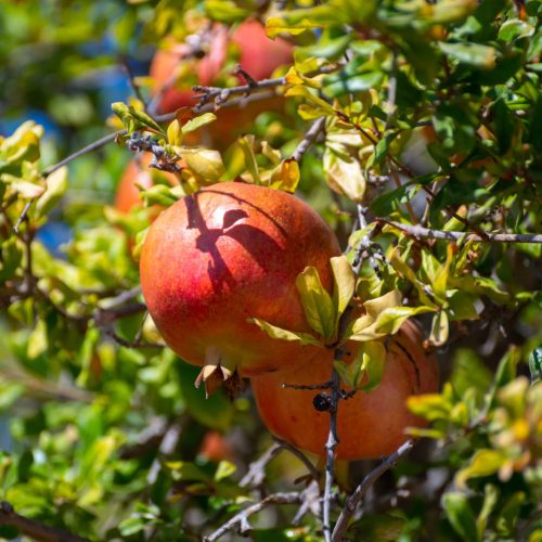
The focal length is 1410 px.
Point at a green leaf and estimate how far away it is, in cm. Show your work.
Position in the image: (342, 285)
Endpoints: (336, 331), (343, 256)
Span in pixels = √((343 − 336)² + (331 − 256)²) = 75 px
Physical span ≈ 3.2 cm
Distance = focal length × physical span ÷ span in pixels = 1410 × 3.2 ÷ 75 = 60.2 cm
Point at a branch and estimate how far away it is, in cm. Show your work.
Position in the image: (157, 119)
Endpoints: (42, 173), (274, 93)
Span in pixels = √((274 − 42)² + (173 − 93)²) = 245 px
Physical span ≈ 12.1 cm
Distance = focal length × physical span ÷ span in pixels = 1410 × 12.1 ÷ 245 = 69.6 cm
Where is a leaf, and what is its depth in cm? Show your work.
Position in the image: (284, 333)
Endpoints: (247, 321), (322, 345)
Span in pixels = √((322 − 247)² + (345 − 321)²) = 79 px
Physical span ≈ 3.3 cm
Distance = focal length × physical span ÷ span in pixels = 1410 × 3.3 ÷ 79 = 58.9 cm
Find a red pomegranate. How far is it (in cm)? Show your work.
Position in the image: (233, 275)
Endpoints: (203, 377), (270, 189)
Span in pixels = √((270 − 203)² + (377 − 189)²) = 200 px
Physical span ≈ 8.5 cm
Distance = focal length × physical span ÷ span in pixels = 1410 × 8.5 ÷ 200 = 59.9 cm
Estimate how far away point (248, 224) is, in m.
0.594
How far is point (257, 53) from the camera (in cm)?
93.0
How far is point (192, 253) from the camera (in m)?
0.591
